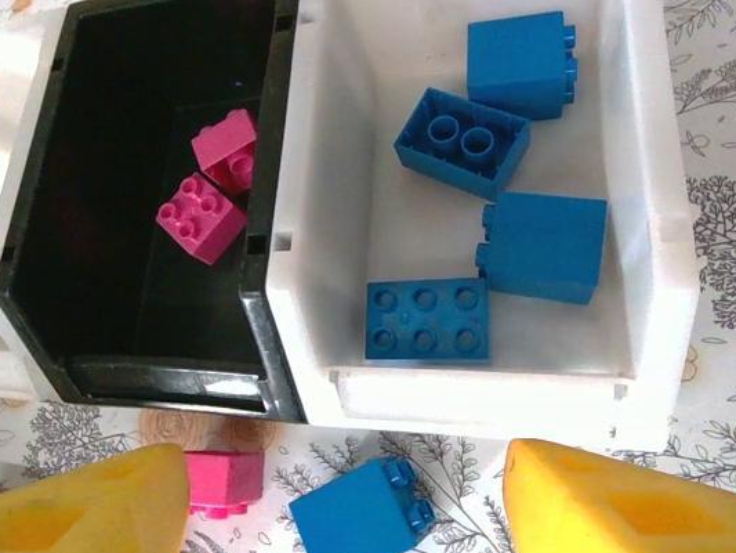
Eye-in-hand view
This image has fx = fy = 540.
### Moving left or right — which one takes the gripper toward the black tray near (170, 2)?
Left.

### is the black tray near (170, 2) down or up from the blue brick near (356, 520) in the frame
Up.

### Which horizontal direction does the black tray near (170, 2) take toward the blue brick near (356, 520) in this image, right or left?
Right.

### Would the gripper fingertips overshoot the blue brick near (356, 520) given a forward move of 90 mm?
Yes.

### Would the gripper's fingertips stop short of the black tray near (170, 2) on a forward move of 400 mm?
No.

